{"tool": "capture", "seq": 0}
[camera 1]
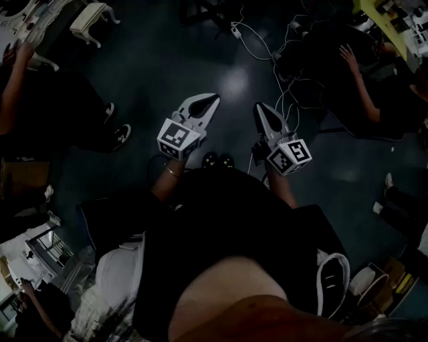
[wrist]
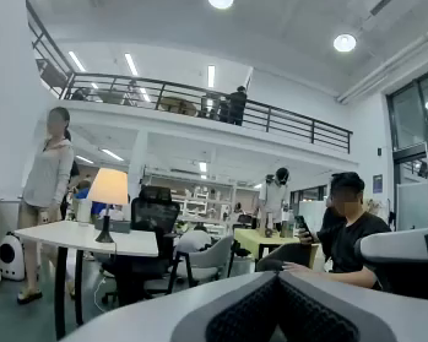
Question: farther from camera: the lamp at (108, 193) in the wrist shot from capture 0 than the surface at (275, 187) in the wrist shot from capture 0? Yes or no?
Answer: no

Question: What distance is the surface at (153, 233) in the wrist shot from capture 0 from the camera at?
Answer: 1.43 metres

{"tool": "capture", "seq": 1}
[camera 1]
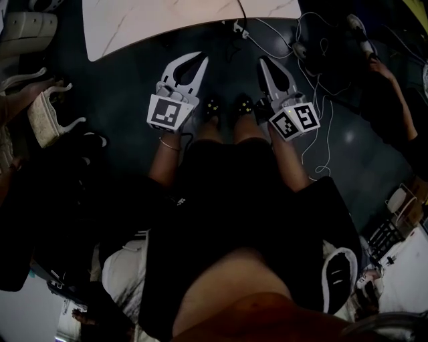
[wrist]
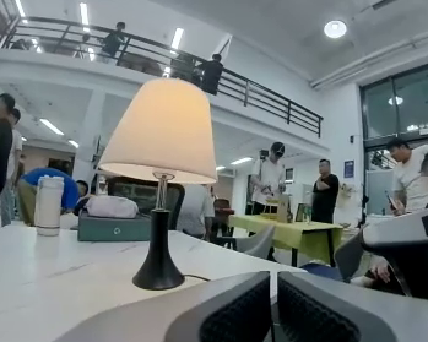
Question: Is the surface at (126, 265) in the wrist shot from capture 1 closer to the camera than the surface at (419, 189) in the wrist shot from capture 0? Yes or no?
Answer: yes

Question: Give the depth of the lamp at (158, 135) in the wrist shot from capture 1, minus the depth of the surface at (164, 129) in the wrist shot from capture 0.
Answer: -3.77 metres

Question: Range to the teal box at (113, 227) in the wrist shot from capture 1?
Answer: 0.58 metres

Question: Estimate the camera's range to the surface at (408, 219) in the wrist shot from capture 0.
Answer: 2.39 metres

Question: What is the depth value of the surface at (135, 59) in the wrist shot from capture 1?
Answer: 3.38 metres

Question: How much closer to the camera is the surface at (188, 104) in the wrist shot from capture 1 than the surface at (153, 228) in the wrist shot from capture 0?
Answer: 1.58 metres

